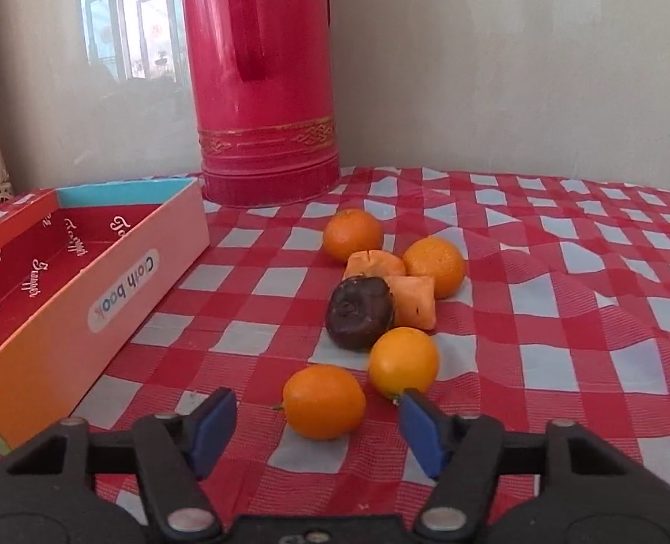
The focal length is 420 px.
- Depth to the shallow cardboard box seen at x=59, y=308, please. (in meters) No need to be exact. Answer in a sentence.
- It's about 0.17m away.
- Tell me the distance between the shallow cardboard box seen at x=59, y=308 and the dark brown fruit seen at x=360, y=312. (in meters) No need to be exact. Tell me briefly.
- Roughly 0.15m in a straight line.
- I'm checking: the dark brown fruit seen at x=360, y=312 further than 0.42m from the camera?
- no
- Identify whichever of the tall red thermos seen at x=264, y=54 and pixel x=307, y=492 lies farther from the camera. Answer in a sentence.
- The tall red thermos seen at x=264, y=54 lies farther out.
